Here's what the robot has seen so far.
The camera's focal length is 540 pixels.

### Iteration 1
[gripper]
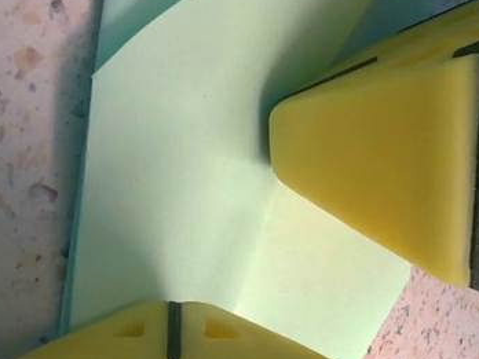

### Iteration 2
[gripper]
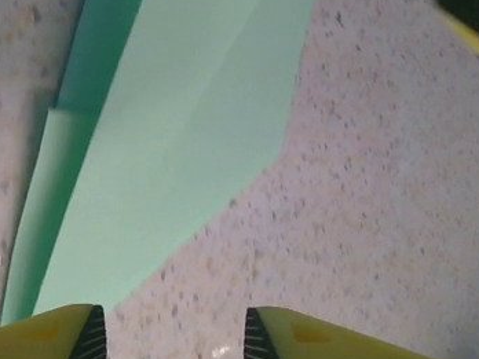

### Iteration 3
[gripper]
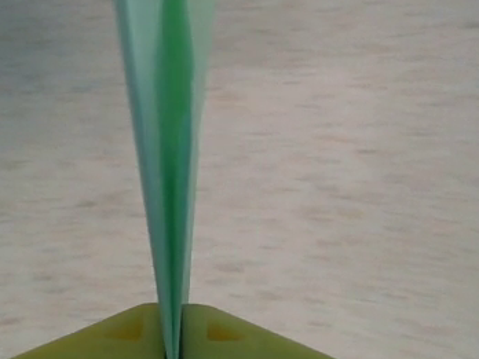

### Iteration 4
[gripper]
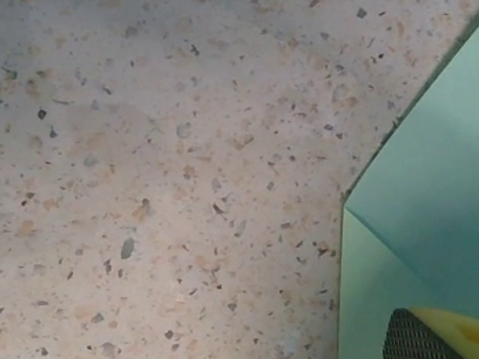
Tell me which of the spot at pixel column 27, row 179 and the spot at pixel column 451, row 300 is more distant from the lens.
The spot at pixel column 451, row 300.
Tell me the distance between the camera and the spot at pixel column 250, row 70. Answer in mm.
142 mm.
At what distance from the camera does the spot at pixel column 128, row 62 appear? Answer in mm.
126 mm.
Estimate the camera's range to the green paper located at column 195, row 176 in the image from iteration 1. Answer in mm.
95 mm.
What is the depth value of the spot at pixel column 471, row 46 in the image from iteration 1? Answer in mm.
79 mm.
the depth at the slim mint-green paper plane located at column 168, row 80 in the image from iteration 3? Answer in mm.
250 mm.
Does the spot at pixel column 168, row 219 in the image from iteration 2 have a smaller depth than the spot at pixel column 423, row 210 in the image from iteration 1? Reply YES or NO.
NO.
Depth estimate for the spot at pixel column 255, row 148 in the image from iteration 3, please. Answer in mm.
253 mm.
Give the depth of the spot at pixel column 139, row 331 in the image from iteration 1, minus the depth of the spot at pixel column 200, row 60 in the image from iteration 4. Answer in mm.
-54 mm.
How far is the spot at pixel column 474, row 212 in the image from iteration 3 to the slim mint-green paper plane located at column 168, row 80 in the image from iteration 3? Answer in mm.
162 mm.
